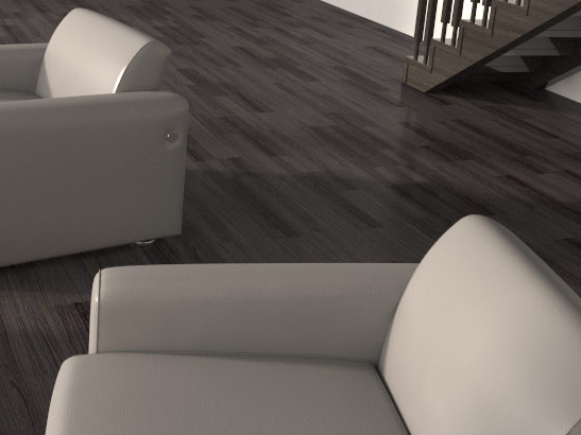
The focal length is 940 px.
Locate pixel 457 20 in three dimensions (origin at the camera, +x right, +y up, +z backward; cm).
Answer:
(100, 118, -552)

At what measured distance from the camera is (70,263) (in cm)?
320

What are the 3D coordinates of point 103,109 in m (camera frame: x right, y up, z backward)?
(-0.60, 0.35, -3.06)

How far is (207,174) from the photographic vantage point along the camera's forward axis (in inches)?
162

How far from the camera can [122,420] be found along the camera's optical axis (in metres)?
1.68

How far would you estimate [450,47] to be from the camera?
18.3 ft

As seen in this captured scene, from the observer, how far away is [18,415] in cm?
240

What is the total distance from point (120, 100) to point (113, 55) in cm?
26

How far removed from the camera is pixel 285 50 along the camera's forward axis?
22.1 feet

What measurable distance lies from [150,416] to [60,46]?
7.31 feet

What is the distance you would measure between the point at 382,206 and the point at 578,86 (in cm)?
268

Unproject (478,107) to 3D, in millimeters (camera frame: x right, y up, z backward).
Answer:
(1145, 665, -5652)

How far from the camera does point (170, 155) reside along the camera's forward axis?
128 inches

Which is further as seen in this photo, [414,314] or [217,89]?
[217,89]

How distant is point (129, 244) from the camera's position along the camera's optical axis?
133 inches

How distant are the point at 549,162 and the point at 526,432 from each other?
3.47 metres

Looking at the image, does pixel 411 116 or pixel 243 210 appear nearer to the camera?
pixel 243 210

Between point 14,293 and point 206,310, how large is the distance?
4.15 feet

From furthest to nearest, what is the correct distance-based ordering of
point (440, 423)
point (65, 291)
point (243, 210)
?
point (243, 210), point (65, 291), point (440, 423)

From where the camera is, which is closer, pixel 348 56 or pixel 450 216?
pixel 450 216

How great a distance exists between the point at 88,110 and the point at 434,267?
1548 mm

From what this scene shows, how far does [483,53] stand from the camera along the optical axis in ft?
17.4

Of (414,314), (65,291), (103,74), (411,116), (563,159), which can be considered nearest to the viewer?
(414,314)
